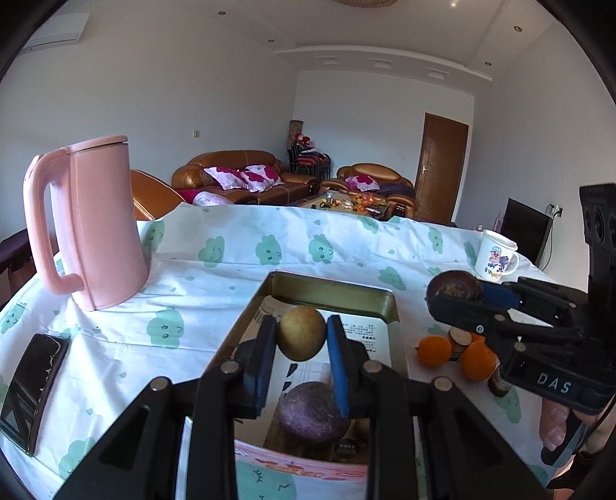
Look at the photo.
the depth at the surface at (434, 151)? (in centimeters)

Approximately 346.2 centimeters.

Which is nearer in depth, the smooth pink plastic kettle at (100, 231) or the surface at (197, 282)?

The smooth pink plastic kettle at (100, 231).

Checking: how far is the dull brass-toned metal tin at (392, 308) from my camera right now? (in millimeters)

Approximately 245 millimeters.

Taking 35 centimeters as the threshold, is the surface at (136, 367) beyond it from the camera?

No.

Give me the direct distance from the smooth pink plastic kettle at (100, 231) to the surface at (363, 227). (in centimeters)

Approximately 43.6 centimeters.

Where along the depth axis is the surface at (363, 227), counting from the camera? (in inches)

Approximately 17.5 inches.

